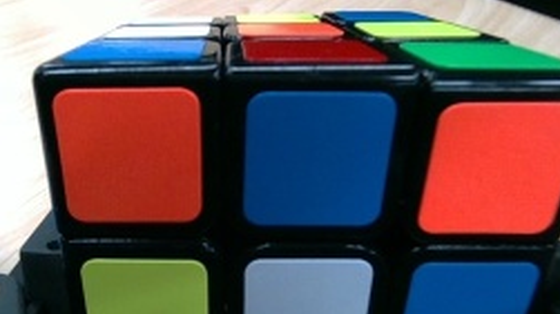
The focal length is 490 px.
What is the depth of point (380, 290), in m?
0.063
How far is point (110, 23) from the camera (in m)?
0.338
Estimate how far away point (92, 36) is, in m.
0.322
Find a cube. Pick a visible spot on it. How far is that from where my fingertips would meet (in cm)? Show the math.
Where the fingertips would meet: pixel (263, 202), depth: about 11.2 cm
Cube: pixel (320, 228), depth: about 6.0 cm
Forward = object depth - fingertip depth = 6.0 - 11.2 = -5.2 cm
Right of the fingertips: about 0.2 cm
Down from the fingertips: about 0.2 cm
Total distance = sqrt(forward^2 + right^2 + down^2) = sqrt((-5.2)^2 + 0.2^2 + 0.2^2) = 5.2 cm
